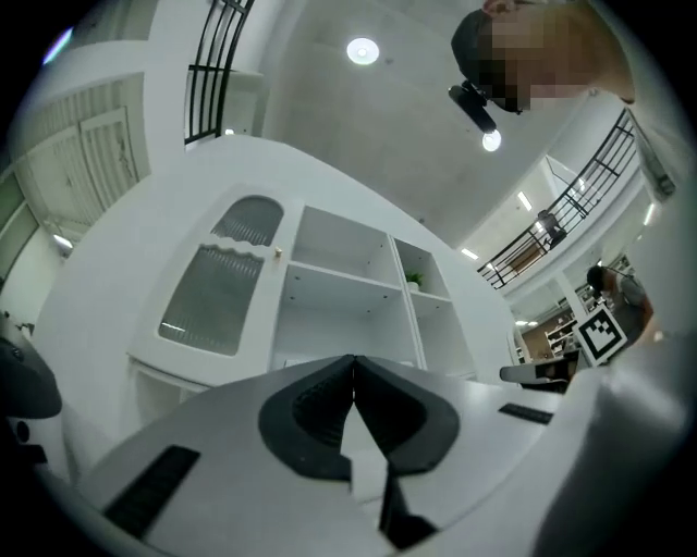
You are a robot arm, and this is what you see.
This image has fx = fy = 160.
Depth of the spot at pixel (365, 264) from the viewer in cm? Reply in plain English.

In camera coordinates, the spot at pixel (365, 264) has a depth of 87.3 centimetres.

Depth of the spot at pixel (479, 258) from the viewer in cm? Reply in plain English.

In camera coordinates, the spot at pixel (479, 258) has a depth of 464.4 centimetres.

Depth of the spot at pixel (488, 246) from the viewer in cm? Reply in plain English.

In camera coordinates, the spot at pixel (488, 246) has a depth of 427.1 centimetres.

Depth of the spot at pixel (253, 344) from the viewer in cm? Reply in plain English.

In camera coordinates, the spot at pixel (253, 344) has a depth of 27.2 centimetres.

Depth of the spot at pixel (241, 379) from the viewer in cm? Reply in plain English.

In camera coordinates, the spot at pixel (241, 379) has a depth of 22.8 centimetres.

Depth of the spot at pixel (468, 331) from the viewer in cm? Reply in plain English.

In camera coordinates, the spot at pixel (468, 331) has a depth of 95.1 centimetres.

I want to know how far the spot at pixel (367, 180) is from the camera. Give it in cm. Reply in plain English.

Measured from the camera, the spot at pixel (367, 180) is 351.9 centimetres away.

